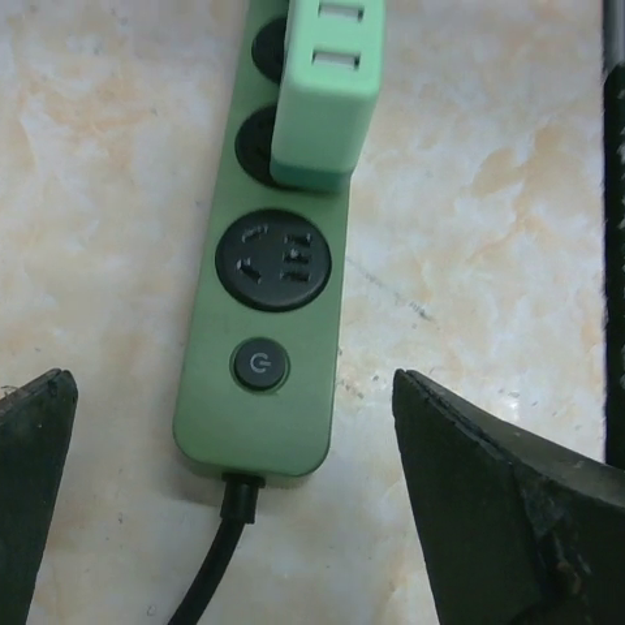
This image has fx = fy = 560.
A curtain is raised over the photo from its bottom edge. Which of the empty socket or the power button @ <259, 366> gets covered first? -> The power button.
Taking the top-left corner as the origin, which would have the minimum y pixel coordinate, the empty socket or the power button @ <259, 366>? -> The empty socket.
